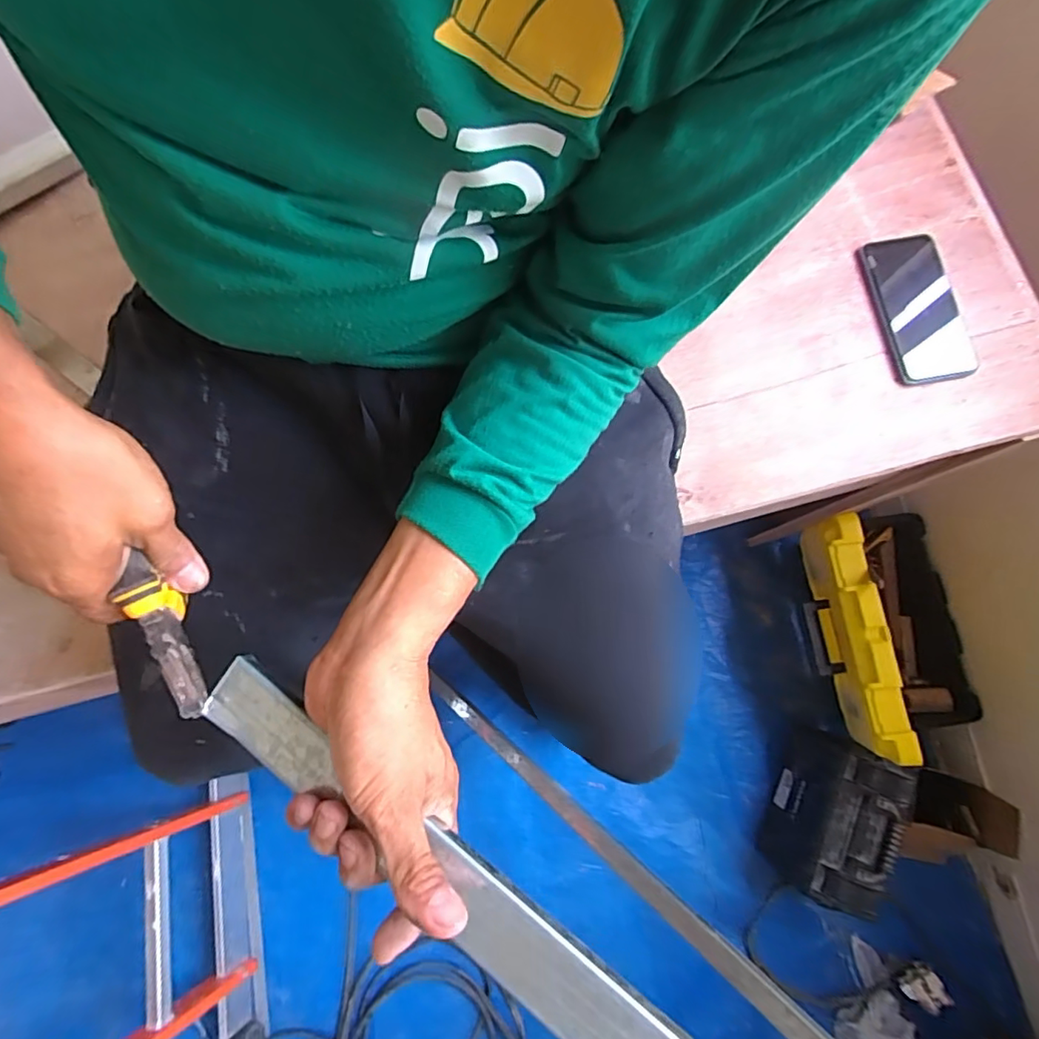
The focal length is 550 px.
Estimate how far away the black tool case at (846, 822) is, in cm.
100.2
